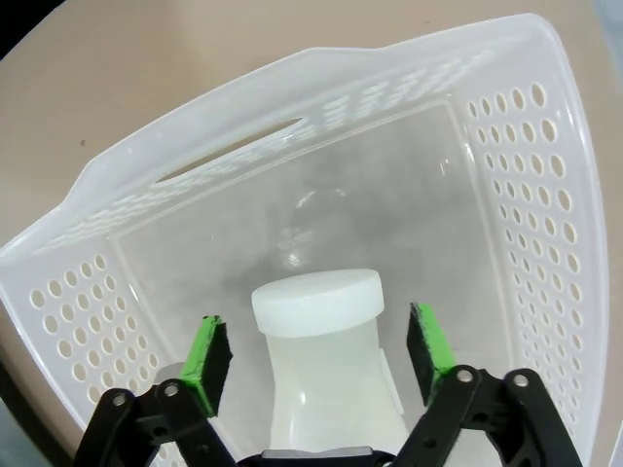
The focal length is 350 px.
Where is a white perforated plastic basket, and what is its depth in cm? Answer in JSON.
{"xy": [429, 161], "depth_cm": 15.6}
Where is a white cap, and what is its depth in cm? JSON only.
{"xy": [314, 304], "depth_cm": 12.0}
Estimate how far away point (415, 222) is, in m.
0.16
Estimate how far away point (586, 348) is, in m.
0.10
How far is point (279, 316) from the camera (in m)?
0.12
